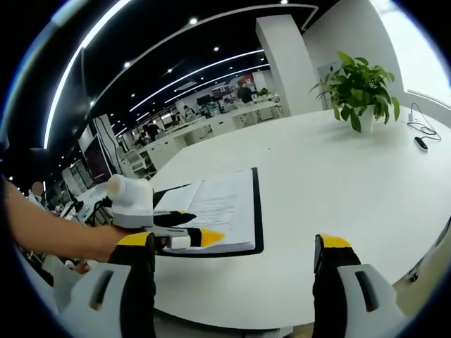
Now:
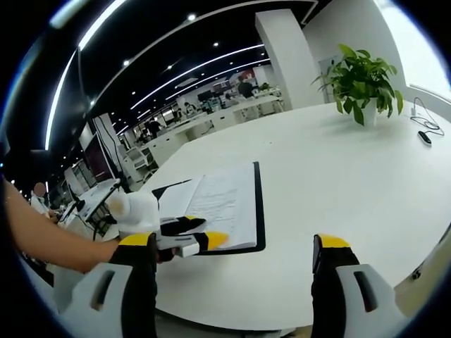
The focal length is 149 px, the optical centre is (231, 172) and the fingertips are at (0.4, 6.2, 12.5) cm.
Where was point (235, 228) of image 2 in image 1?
[234, 231]
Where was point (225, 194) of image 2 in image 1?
[225, 199]
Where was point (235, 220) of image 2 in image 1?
[234, 223]
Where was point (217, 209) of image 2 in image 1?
[217, 213]
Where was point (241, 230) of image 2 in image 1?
[240, 233]
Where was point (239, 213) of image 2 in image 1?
[238, 217]
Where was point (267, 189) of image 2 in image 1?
[265, 194]
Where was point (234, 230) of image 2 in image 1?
[233, 233]
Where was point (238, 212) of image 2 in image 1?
[237, 216]
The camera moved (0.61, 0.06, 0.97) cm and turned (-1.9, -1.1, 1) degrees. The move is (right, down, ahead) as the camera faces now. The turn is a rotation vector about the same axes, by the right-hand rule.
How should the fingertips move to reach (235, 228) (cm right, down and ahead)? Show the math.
Match in image 1: (234, 231)
Lens distortion: small
With the camera's turn undone = (234, 231) rotated by (1.9, 1.1, -1) degrees = (238, 225)
Shift in x = 238 - 235 = 3 px, too small to triangulate
Depth ≈ 27.2 cm
Right of the camera ≈ 0.8 cm
Down from the camera ≈ 10.8 cm
From the fingertips = (right, down, depth) - fingertips = (0.8, 10.8, 27.2) - (0.4, 6.2, 12.5) = (0.4, 4.6, 14.7) cm
Between the fingers? no
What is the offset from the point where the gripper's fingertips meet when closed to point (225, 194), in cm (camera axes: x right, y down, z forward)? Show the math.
Match in image 1: (225, 199)
Lens distortion: small
With the camera's turn undone = (225, 199) rotated by (1.9, 1.1, -1) degrees = (228, 194)
Shift in x = 228 - 225 = 3 px, too small to triangulate
Depth ≈ 38.2 cm
Right of the camera ≈ -1.5 cm
Down from the camera ≈ 5.9 cm
From the fingertips = (right, down, depth) - fingertips = (-1.5, 5.9, 38.2) - (0.4, 6.2, 12.5) = (-1.9, -0.3, 25.7) cm
Between the fingers? no
